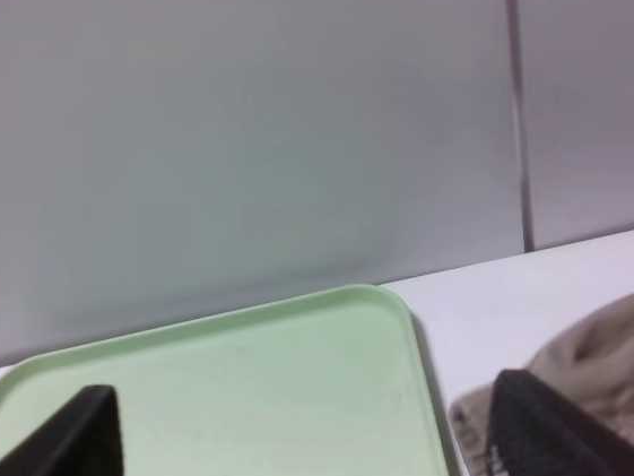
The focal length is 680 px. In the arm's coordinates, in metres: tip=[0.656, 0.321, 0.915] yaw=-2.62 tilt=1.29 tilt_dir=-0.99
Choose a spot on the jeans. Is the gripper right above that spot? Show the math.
Jeans: pixel (578, 372)
Spot straight below the gripper: below the image
Gap right in the image ≈ 0.109 m
Gap up in the image ≈ 0.145 m
Image right, in the arm's axes = (cos(yaw), sin(yaw)) = (cos(-2.62), sin(-2.62)) = (-0.867, -0.498)
Image up, in the arm's axes = (-sin(yaw), cos(yaw)) = (0.498, -0.867)
Move = gap right · image right + gap up · image up = 0.109 · (-0.867, -0.498) + 0.145 · (0.498, -0.867) = (-0.022, -0.180) m
Goal = tip + move = (0.656, 0.321) + (-0.022, -0.180) = (0.634, 0.141) m
Distance to move = √((-0.022)² + (-0.180)²) = 0.181 m
Lined up (within 0.02 m)? 0.181 ≥ 0.02, so no
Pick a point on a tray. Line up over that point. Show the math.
Tray: pixel (228, 382)
Spot straight below the gripper: below the image
Gap right in the image ≈ -0.068 m
Gap up in the image ≈ 0.176 m
Image right, in the arm's axes = (cos(yaw), sin(yaw)) = (cos(-2.62), sin(-2.62)) = (-0.867, -0.498)
Image up, in the arm's axes = (-sin(yaw), cos(yaw)) = (0.498, -0.867)
Move = gap right · image right + gap up · image up = -0.068 · (-0.867, -0.498) + 0.176 · (0.498, -0.867) = (0.147, -0.119) m
Goal = tip + move = (0.656, 0.321) + (0.147, -0.119) = (0.803, 0.202) m
Distance to move = √(0.147² + (-0.119)²) = 0.189 m
Lined up before moving (within 0.02 m)? 0.189 ≥ 0.02, so no
